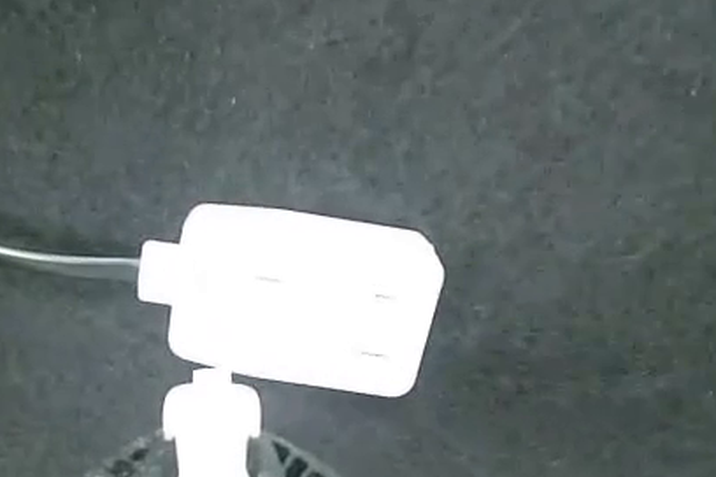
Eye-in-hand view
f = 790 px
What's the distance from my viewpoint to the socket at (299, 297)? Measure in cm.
Approx. 14.8 centimetres
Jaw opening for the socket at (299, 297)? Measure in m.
Approx. 0.033 metres
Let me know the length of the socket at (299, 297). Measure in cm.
Approx. 5.8 centimetres
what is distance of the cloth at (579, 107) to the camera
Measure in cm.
Approx. 15.0 centimetres
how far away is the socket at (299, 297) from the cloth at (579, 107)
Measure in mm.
Approx. 63 millimetres
